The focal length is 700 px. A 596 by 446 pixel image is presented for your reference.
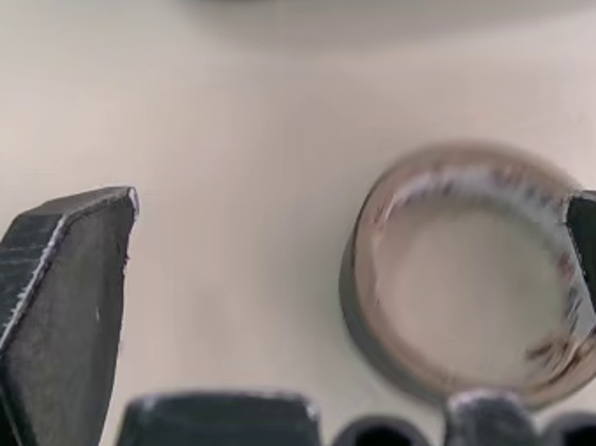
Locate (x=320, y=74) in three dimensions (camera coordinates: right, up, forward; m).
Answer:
(0.005, 0.033, 0.156)

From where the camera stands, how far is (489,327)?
0.141 meters

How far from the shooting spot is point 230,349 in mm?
136

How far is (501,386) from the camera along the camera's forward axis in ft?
0.439

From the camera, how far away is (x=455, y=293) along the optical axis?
0.470 feet

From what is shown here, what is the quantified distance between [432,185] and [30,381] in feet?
0.334

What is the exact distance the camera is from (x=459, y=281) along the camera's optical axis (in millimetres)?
144

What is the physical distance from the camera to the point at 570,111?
15.9 centimetres

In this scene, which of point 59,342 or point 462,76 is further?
point 462,76

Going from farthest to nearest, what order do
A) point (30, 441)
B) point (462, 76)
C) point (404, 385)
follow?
point (462, 76) → point (404, 385) → point (30, 441)

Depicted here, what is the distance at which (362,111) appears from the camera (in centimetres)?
15.4

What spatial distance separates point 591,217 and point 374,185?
0.053 m

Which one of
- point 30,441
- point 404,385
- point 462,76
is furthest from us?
point 462,76

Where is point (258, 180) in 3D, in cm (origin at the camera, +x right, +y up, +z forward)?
(-0.8, 0.9, 14.7)

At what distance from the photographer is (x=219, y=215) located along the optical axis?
0.144 metres

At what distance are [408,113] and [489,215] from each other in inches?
1.14

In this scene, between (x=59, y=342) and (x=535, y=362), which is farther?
(x=535, y=362)

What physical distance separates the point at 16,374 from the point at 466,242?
0.104m

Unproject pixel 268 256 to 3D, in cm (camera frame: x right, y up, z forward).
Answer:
(-0.6, -0.7, 14.3)

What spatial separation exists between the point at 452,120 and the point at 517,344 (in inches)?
1.99

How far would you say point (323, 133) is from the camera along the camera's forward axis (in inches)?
5.98

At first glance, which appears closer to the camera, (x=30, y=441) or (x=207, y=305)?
(x=30, y=441)
